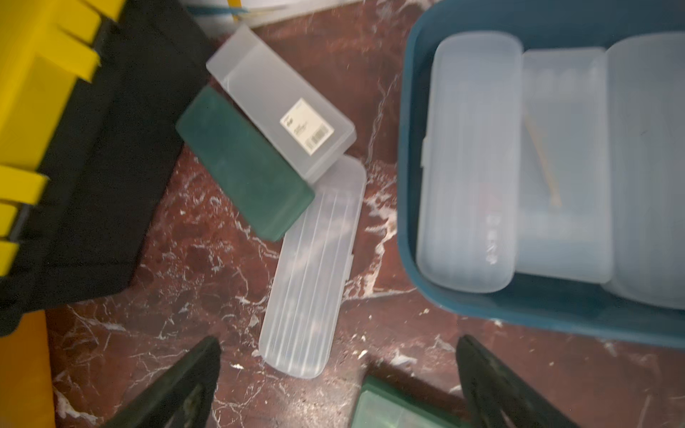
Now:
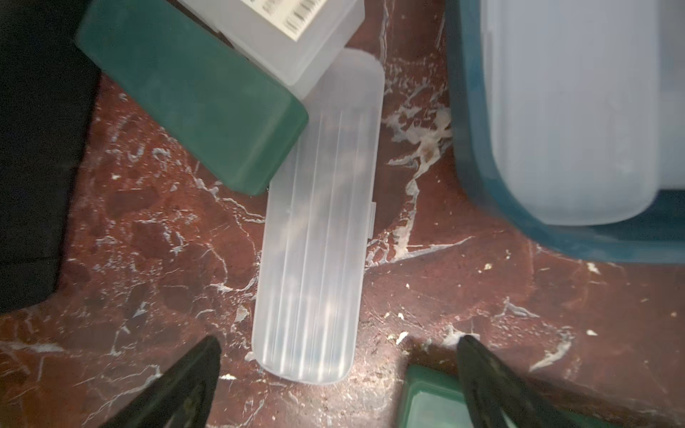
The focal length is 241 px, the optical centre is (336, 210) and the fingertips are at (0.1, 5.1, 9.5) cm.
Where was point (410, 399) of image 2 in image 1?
[360, 397]
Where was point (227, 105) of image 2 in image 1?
[265, 184]
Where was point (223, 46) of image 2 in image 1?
[269, 147]
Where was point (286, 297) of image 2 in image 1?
[286, 313]
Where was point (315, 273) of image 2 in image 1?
[307, 298]
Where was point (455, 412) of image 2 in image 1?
[395, 411]
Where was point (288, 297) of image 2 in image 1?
[287, 313]
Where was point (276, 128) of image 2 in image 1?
[292, 204]
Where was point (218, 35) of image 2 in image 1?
[267, 140]
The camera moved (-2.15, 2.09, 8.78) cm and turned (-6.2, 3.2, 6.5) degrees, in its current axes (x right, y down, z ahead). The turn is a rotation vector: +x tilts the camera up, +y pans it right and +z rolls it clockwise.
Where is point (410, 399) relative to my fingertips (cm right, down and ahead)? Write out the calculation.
In image 1: (360, 397)
Lens distortion: small
Corrected for the turn = (360, 397) rotated by (6.2, -3.2, -6.5) degrees = (363, 355)
Shift in x = 363 - 410 = -47 px
Pixels from centre = 363 - 336 = 27 px
Depth = (focal length * move right - pixels from centre * move ahead) / shift = (241 * (-2.15) - 27 * 8.78) / (-47) = (-518.15 - 237.06) / (-47) = -755.21 / (-47) = 16.1 cm
Right of the camera ~ 5.0 cm
Down from the camera ~ 11.8 cm
Offset = (right, down, depth) - fingertips = (5.0, 11.8, 16.1) - (0.1, 5.1, 9.5) = (4.9, 6.7, 6.6) cm
Between the fingers? no
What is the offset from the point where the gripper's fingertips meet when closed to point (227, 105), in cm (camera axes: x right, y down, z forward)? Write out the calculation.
In image 1: (265, 184)
Lens distortion: small
Corrected for the turn = (265, 184) rotated by (6.2, -3.2, -6.5) degrees = (245, 166)
Shift in y = 166 - 105 = 61 px
Pixels from centre = 166 - 210 = -44 px
Depth = (focal length * move down - pixels from centre * move ahead) / shift = (241 * 2.09 - (-44) * 8.78) / 61 = (503.69 - (-386.32)) / 61 = 890.01 / 61 = 14.6 cm
Right of the camera ~ -6.6 cm
Down from the camera ~ -5.9 cm
Offset = (right, down, depth) - fingertips = (-6.6, -5.9, 14.6) - (0.1, 5.1, 9.5) = (-6.7, -11.0, 5.1) cm
Between the fingers? no
